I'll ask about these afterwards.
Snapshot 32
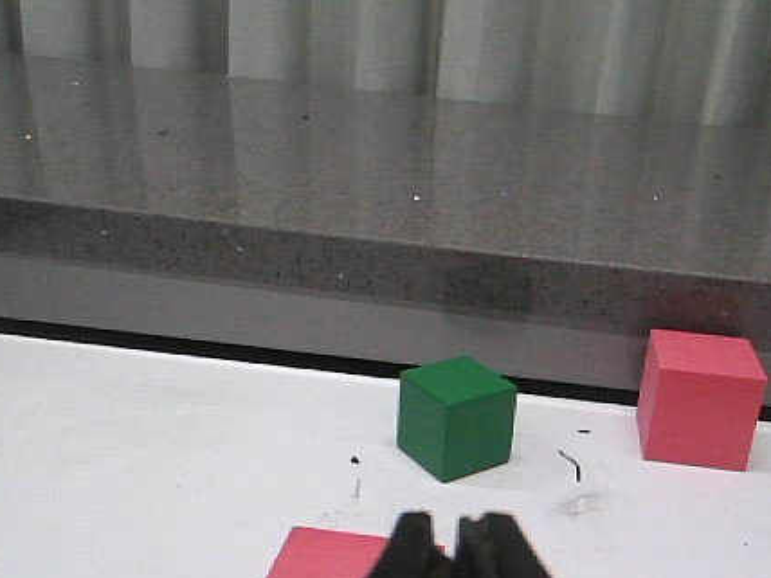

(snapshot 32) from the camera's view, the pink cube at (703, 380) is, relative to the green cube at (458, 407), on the right.
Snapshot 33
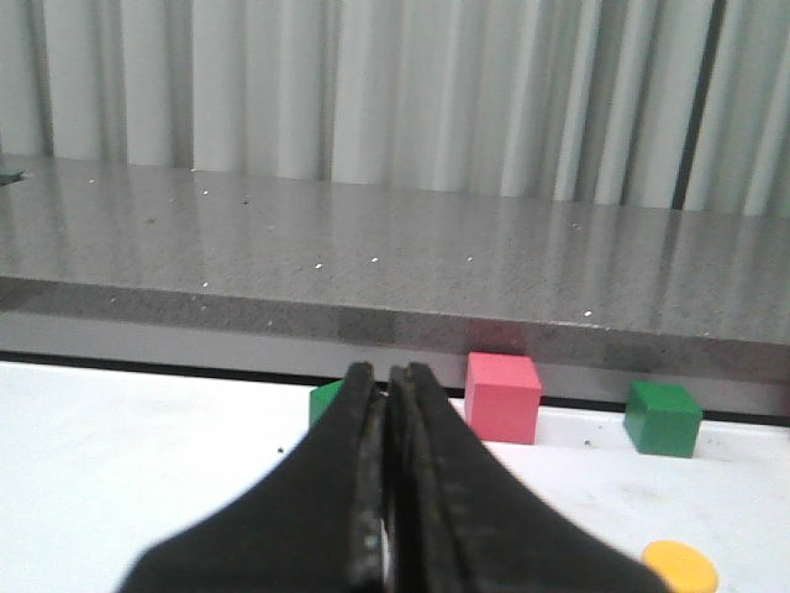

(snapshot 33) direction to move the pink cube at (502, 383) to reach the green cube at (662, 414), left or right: right
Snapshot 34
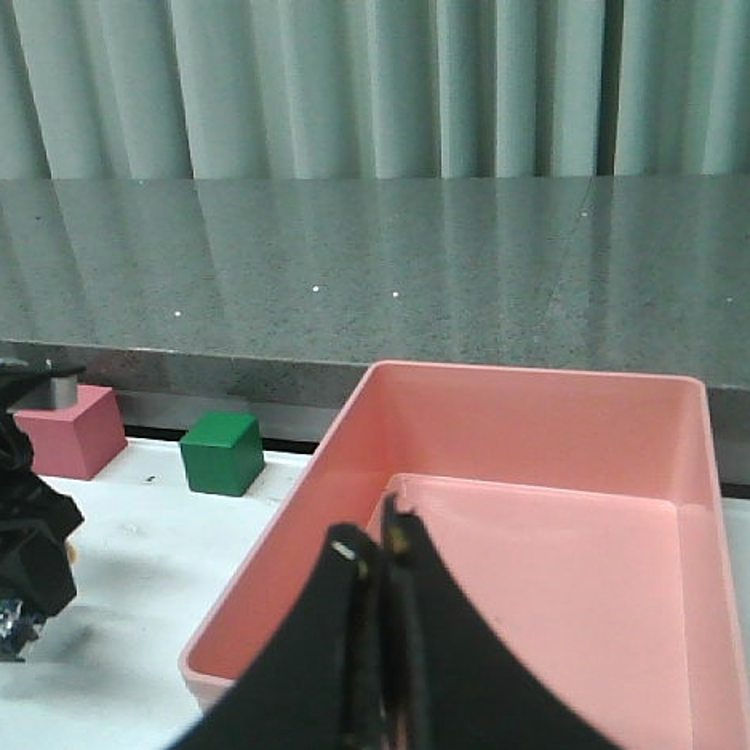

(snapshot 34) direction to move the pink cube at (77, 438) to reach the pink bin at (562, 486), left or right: right
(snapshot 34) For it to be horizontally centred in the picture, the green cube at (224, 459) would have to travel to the right.
